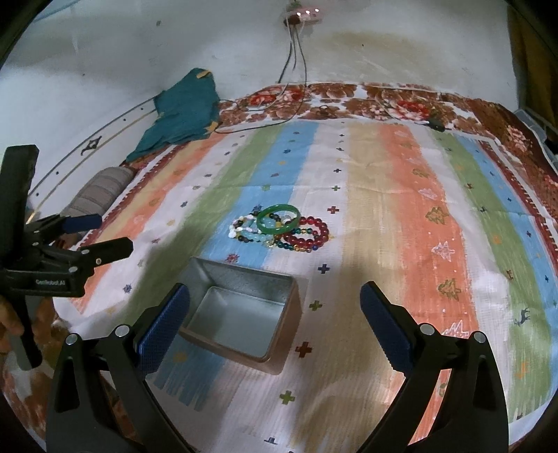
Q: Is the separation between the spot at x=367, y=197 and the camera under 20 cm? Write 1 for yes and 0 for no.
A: 0
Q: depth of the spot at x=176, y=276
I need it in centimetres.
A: 31.0 cm
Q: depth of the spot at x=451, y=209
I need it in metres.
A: 0.297 m
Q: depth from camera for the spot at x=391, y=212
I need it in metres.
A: 0.321 m
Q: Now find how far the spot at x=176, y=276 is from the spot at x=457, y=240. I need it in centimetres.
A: 45.6 cm
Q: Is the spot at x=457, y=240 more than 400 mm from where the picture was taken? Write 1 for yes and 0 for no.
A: 0
